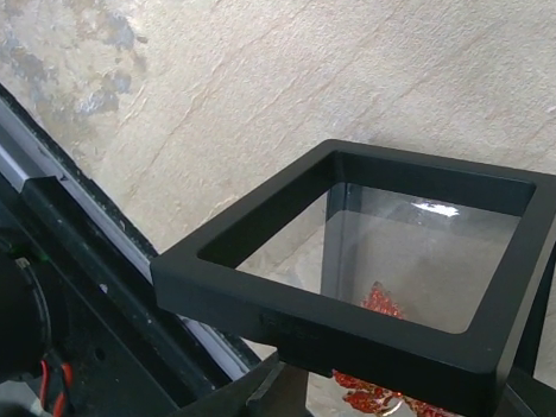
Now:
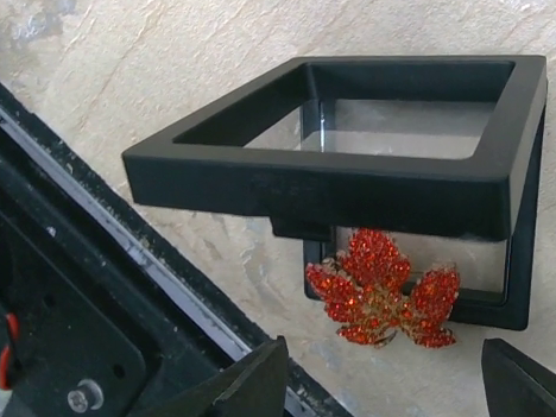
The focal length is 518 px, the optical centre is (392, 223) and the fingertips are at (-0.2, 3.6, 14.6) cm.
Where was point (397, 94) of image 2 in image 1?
[421, 192]
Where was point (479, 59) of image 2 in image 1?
[501, 173]
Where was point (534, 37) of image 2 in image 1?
out of view
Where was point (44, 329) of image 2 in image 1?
[94, 379]
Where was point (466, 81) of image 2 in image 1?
[487, 192]
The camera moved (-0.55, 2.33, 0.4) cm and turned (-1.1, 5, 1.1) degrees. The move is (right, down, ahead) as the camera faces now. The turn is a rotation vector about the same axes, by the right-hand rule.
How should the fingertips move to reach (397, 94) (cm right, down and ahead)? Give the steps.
In image 1: (421, 192)
Lens distortion: small
Without the rotation = (421, 192) rotated by (1.1, -5, -1.1) degrees = (375, 182)
Parallax in y = 182 - 94 = 88 px
Pixels from centre = 182 - 223 = -41 px
Depth = (focal length × move down - pixels from centre × move ahead) / parallax = (518 × 2.33 - (-41) × 0.4) / 88 = (1206.94 - (-16.4)) / 88 = 1223.34 / 88 = 13.9 cm
Right of the camera = (x - centre x) × depth / focal length = (397 - 392) × 13.9 / 518 = 0.1 cm
Down from the camera = (y - centre y) × depth / focal length = (94 - 223) × 13.9 / 518 = -3.5 cm
Offset = (right, down, depth) - fingertips = (0.1, -3.5, 13.9) - (-0.2, 3.6, 14.6) = (0.3, -7.1, -0.7) cm
Between the fingers? no
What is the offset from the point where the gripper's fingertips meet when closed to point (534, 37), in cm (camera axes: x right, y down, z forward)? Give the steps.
In image 1: out of view, so can't triangulate
Depth by eye ≈ 13.7 cm
Right of the camera = (x - centre x) × depth / focal length = (534 - 392) × 13.7 / 518 = 3.8 cm
Down from the camera = (y - centre y) × depth / focal length = (37 - 223) × 13.7 / 518 = -4.9 cm
Offset = (right, down, depth) - fingertips = (3.8, -4.9, 13.7) - (-0.2, 3.6, 14.6) = (4.0, -8.5, -0.9) cm
Between the fingers? no
